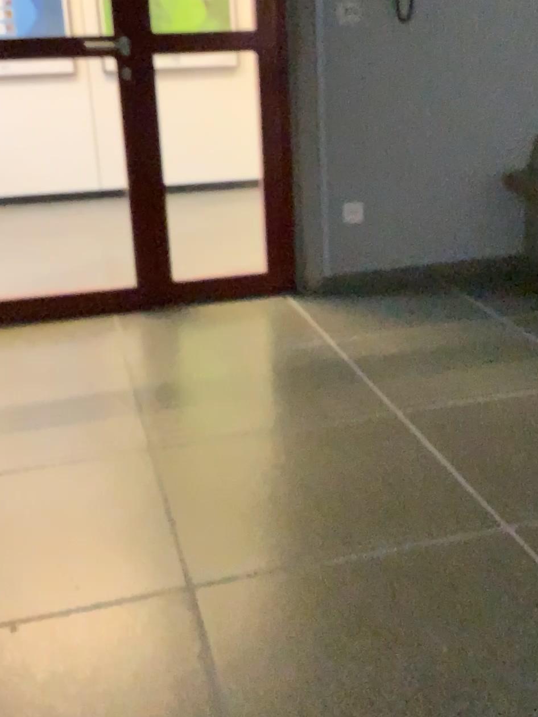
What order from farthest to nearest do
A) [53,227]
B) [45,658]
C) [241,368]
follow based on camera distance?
1. [53,227]
2. [241,368]
3. [45,658]

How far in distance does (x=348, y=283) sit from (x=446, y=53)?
1058mm

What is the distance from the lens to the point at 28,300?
12.0 ft

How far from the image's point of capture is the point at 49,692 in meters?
1.65

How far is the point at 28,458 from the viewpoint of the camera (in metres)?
2.53

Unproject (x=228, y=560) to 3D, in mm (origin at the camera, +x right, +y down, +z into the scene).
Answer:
(-85, 430, 2007)

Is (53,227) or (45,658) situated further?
(53,227)

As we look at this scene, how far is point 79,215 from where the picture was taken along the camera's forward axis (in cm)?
376

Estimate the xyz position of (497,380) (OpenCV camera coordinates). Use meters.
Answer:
(0.72, 0.07, 2.89)

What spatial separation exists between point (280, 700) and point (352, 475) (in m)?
0.81

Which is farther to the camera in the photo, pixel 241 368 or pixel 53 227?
pixel 53 227

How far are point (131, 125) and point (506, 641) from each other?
2.57m

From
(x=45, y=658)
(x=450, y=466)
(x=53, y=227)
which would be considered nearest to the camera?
(x=45, y=658)

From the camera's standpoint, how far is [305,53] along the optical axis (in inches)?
143

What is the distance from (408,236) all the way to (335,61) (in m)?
0.82

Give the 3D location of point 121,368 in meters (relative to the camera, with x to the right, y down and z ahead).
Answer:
(-0.49, 0.03, 3.11)

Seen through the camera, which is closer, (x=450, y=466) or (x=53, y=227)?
(x=450, y=466)

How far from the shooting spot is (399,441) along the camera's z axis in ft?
8.23

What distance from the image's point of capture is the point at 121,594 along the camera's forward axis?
1910mm

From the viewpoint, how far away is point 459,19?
3707mm

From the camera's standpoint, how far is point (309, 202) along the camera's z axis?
12.6ft

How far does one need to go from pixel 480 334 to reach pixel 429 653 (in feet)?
5.89

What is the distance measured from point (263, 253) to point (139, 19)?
42.7 inches
